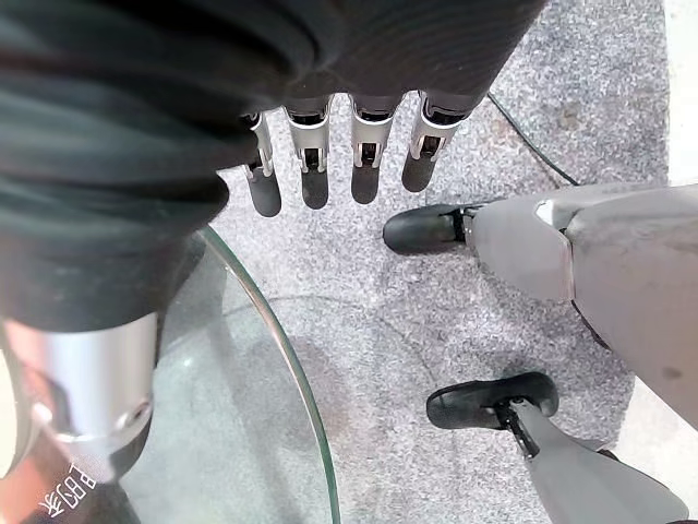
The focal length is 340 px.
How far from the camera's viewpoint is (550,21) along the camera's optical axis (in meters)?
0.463

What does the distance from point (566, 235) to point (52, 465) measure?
1.159 ft

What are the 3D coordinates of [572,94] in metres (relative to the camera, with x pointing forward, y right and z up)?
(0.474, 0.330, 0.255)

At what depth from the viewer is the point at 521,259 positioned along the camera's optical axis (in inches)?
10.17

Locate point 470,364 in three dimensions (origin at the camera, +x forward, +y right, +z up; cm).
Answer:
(56.8, 22.8, -13.6)

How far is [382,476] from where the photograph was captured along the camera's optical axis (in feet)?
2.092

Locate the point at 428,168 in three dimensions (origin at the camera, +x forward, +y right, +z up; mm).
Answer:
(153, 43, 49)

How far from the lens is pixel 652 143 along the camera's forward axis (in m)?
0.468

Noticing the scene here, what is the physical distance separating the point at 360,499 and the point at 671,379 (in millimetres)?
644

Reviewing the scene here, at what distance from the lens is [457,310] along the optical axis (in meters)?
0.557

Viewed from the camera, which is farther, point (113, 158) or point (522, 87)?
point (522, 87)

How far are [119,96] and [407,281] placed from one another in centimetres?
54.5

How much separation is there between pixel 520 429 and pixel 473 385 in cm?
11.3

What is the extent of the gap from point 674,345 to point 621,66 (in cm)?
52.1

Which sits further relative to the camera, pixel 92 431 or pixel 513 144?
pixel 513 144

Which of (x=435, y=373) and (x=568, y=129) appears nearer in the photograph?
(x=568, y=129)

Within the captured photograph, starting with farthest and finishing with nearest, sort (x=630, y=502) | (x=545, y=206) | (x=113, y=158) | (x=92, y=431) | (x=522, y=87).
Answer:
1. (x=522, y=87)
2. (x=630, y=502)
3. (x=545, y=206)
4. (x=92, y=431)
5. (x=113, y=158)

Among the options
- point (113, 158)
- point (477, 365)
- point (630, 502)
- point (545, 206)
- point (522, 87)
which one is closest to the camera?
point (113, 158)

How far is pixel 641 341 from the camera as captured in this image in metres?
0.151

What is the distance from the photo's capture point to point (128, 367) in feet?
0.203

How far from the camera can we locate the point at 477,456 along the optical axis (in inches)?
23.30

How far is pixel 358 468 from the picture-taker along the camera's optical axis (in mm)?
648

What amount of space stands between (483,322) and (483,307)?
2.5cm
